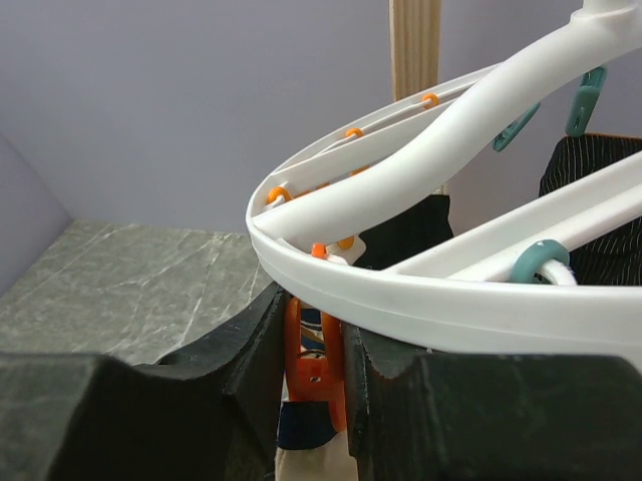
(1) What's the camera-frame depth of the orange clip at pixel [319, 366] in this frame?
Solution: 131 mm
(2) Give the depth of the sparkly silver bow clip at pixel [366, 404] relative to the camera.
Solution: Not visible
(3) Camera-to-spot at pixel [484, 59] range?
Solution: 461 mm
